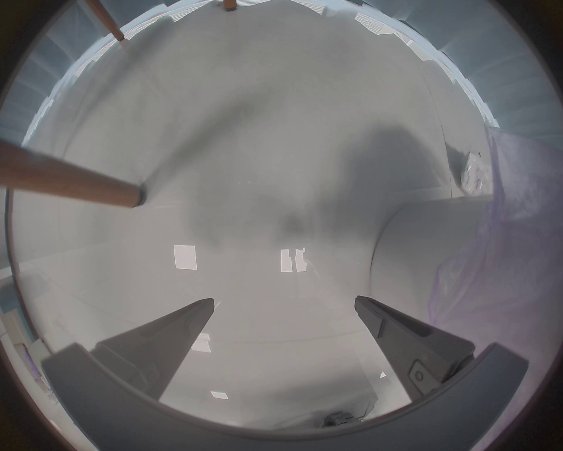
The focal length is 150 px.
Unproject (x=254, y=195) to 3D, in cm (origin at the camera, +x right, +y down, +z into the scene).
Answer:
(-2.8, -3.2, 15.8)

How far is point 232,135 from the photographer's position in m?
0.15

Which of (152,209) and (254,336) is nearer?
(152,209)

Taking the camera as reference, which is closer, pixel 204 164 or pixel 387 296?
pixel 204 164

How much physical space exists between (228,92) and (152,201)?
16.2cm

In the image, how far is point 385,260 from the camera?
0.18 metres

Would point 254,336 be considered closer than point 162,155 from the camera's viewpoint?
No

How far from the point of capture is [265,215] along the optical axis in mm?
161

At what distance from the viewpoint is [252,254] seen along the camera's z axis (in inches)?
6.37

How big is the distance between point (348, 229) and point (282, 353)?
0.627ft

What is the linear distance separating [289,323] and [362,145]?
245 mm

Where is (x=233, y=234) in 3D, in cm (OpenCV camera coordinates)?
(-5.1, 0.9, 15.8)

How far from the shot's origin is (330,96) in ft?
0.52

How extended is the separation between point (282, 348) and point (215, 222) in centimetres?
18.8

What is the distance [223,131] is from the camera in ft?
0.49

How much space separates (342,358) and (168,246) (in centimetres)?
30.2

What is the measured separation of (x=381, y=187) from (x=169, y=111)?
0.29 meters

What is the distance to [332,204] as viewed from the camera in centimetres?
16.8

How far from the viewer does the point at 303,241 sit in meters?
0.17

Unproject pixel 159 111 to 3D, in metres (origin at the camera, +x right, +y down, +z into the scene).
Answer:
(-0.160, -0.151, 0.136)

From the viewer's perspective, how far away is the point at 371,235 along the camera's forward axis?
17.7cm
